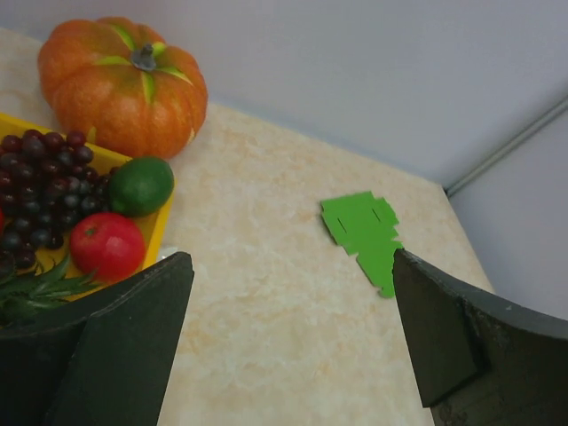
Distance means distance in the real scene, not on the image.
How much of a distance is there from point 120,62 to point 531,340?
53.2 cm

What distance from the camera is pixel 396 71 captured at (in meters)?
0.729

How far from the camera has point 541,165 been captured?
0.870m

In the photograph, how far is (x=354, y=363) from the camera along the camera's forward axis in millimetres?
526

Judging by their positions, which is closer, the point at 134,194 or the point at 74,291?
the point at 74,291

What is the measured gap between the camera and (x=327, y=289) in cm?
58.3

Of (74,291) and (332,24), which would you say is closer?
(74,291)

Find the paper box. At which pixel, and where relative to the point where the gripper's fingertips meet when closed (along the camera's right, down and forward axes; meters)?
[366,230], offset (0.162, 0.016, 0.579)

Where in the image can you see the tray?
(21, 124)

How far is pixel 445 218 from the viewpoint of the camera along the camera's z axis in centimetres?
93.6

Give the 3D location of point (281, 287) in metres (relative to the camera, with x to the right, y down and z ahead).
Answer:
(-0.011, 0.114, 0.540)

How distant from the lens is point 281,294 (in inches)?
20.97

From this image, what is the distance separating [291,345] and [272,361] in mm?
39

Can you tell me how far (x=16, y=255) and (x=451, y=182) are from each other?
1075mm

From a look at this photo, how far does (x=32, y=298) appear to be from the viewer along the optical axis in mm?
310

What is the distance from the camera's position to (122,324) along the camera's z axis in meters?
0.088

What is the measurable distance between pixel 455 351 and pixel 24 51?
2.377 ft

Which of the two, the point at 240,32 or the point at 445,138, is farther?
the point at 445,138

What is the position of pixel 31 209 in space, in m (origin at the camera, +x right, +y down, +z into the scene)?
(-0.270, -0.005, 0.360)
